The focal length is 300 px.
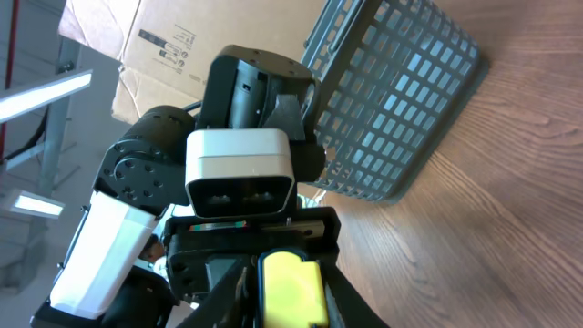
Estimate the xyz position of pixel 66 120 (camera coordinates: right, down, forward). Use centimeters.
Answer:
(-287.5, -54.2, 378.9)

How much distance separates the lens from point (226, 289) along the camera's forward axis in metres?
0.069

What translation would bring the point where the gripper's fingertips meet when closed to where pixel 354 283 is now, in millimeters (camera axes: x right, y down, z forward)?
(140, 224, 535)

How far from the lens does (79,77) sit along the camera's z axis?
3270 mm

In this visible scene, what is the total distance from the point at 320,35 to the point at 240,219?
612mm

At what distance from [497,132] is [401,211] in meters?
0.219

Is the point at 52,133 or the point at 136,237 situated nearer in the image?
the point at 136,237

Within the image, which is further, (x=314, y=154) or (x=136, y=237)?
(x=136, y=237)

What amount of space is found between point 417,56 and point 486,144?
0.177 meters

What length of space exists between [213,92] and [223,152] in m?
0.118

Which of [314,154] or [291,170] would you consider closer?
[291,170]

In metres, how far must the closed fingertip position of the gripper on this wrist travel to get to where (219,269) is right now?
0.069

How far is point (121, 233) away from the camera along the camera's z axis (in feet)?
0.836

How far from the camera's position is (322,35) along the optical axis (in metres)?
0.666

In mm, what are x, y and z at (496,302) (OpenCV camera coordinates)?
(254, 170, 357)

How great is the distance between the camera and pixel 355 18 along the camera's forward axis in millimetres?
422

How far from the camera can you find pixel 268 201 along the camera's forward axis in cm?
13.2

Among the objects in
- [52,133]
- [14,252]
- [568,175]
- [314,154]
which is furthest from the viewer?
[14,252]

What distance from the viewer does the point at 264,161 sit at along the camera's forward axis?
114 millimetres

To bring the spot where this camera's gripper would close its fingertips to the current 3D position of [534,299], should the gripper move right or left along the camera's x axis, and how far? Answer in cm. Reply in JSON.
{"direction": "right", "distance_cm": 27.1}

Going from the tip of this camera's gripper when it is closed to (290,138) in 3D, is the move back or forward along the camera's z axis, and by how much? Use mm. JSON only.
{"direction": "forward", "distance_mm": 43}

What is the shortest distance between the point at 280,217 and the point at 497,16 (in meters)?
0.627

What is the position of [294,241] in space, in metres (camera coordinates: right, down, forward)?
(0.003, 0.043, 0.161)

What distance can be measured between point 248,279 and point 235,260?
7.5cm

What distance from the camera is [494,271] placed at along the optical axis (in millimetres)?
375

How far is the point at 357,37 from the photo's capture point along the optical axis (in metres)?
0.439

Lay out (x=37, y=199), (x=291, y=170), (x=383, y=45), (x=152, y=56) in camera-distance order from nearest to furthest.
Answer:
1. (x=291, y=170)
2. (x=383, y=45)
3. (x=152, y=56)
4. (x=37, y=199)
